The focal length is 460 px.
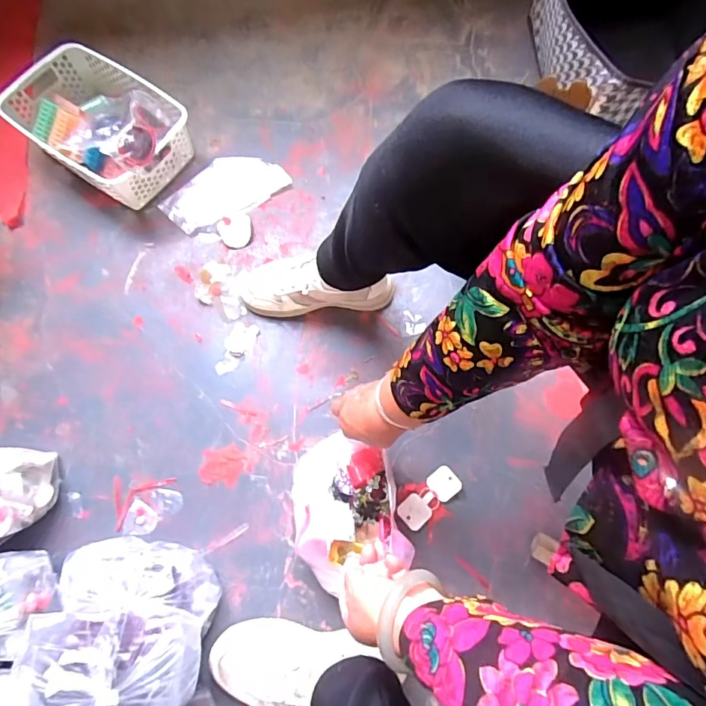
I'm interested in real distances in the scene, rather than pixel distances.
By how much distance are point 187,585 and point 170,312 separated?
41.6cm

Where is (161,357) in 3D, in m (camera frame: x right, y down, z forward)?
(-0.314, 0.006, 0.754)

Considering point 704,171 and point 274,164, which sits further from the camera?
point 274,164

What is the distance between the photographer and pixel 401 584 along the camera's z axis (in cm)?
39.3

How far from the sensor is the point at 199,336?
75.9cm

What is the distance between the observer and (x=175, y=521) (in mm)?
664

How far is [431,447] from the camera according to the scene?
2.275 feet

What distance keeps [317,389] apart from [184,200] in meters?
0.430

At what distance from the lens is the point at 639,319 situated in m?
0.214

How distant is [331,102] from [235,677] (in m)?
0.959

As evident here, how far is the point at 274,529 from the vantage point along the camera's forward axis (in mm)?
666

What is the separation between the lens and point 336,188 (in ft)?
2.780

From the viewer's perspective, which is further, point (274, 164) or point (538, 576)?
point (274, 164)

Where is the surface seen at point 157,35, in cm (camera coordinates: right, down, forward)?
(-42.5, -69.0, 97.7)

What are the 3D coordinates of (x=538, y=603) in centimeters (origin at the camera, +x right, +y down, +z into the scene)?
(24.7, 33.4, 62.8)

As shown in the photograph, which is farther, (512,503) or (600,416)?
(512,503)

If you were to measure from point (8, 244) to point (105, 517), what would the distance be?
51.4 centimetres

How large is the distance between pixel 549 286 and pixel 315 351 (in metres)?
0.504

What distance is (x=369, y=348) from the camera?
0.738m

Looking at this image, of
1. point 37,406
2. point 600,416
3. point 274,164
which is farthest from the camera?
point 274,164

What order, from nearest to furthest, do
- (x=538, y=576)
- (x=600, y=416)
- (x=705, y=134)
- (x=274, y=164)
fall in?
1. (x=705, y=134)
2. (x=600, y=416)
3. (x=538, y=576)
4. (x=274, y=164)

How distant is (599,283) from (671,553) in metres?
0.134

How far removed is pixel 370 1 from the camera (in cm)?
98.2
